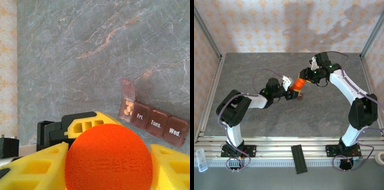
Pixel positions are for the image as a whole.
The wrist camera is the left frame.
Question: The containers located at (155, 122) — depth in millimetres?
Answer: It's 237 millimeters away.

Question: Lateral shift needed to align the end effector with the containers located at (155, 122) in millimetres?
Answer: Roughly 67 millimeters right for the containers located at (155, 122).

